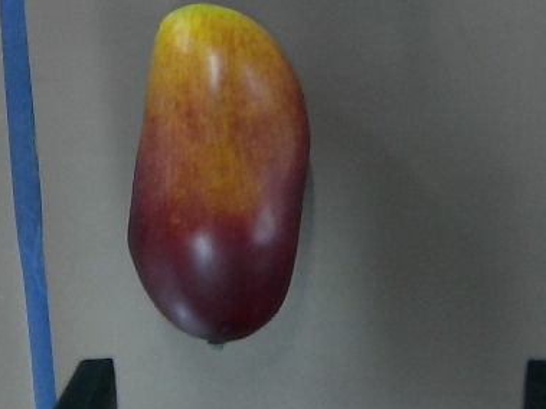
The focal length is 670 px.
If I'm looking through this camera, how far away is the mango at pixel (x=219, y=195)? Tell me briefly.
Roughly 243mm.
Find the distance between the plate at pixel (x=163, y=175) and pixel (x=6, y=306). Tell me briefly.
I don't see any plate in this image.
